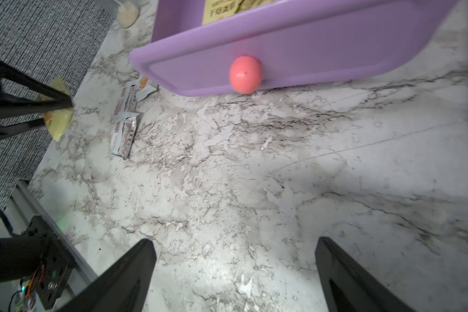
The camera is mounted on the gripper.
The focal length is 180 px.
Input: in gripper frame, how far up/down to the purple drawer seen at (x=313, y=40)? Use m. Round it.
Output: up by 0.09 m
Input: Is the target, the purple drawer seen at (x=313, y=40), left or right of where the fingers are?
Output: right
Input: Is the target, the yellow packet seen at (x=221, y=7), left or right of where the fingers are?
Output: left
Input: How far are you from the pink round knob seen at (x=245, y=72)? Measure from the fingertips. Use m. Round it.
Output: 0.10 m
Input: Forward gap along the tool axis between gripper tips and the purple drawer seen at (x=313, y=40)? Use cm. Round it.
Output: 5 cm
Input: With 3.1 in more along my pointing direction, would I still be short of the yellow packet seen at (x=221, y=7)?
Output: yes
